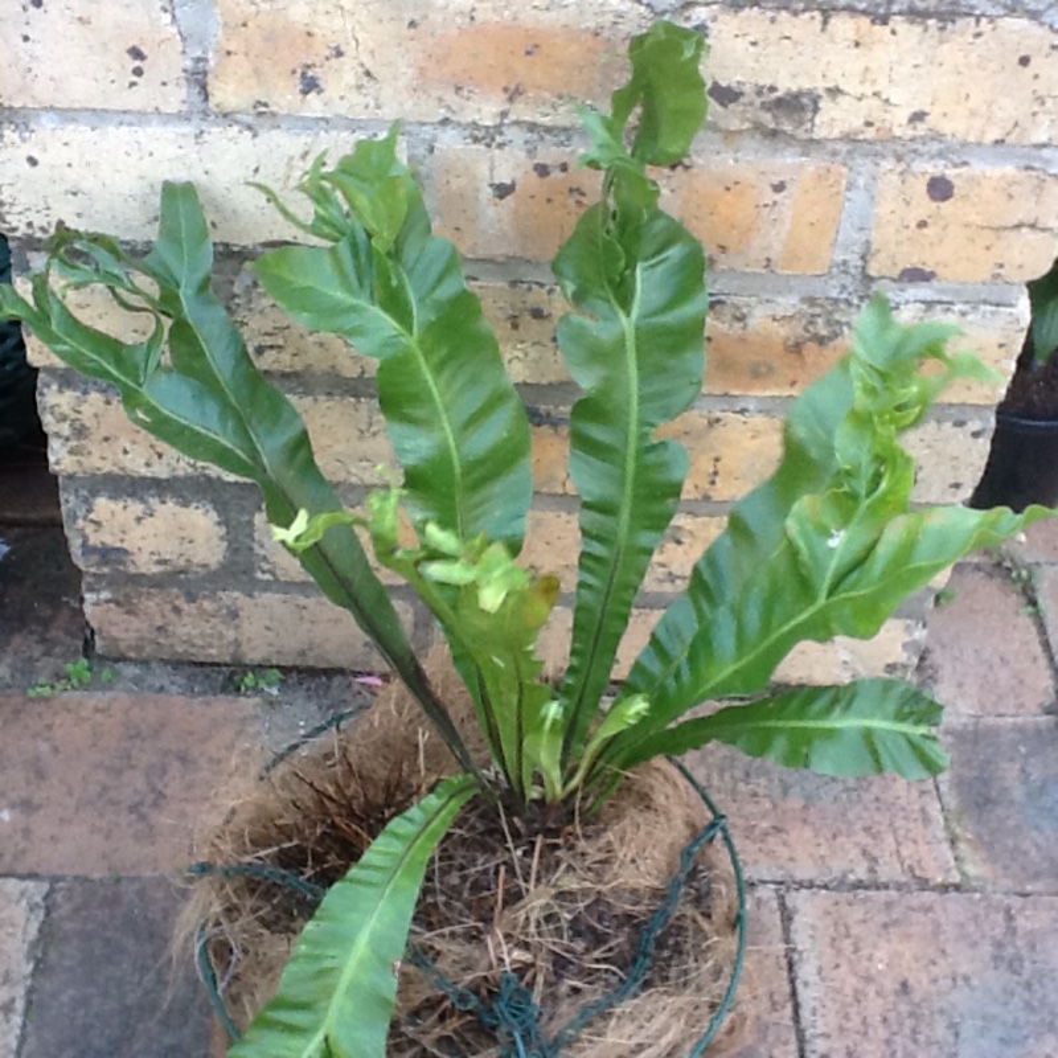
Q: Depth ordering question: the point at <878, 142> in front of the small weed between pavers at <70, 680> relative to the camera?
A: yes
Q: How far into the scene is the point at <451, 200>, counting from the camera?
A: About 109.3 centimeters.
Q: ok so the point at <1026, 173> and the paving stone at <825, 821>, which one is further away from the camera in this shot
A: The paving stone at <825, 821>, by depth.
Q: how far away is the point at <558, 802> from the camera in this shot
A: It's roughly 104.0 centimeters from the lens.
